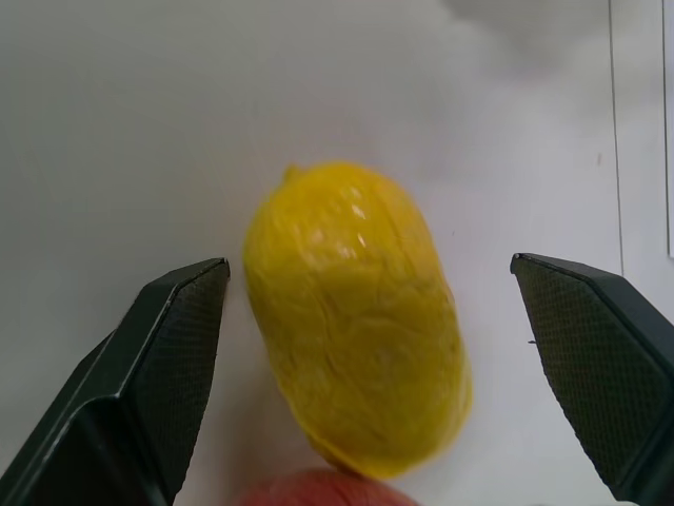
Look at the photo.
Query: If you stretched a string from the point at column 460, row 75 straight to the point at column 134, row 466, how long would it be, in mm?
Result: Approximately 157mm
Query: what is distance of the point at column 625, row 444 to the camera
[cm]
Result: Approximately 6cm
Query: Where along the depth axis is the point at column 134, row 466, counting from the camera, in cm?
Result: Approximately 6cm
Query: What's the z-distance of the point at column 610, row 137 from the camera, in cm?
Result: Approximately 23cm
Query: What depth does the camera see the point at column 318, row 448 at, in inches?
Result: Approximately 3in
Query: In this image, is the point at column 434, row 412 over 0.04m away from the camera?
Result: Yes
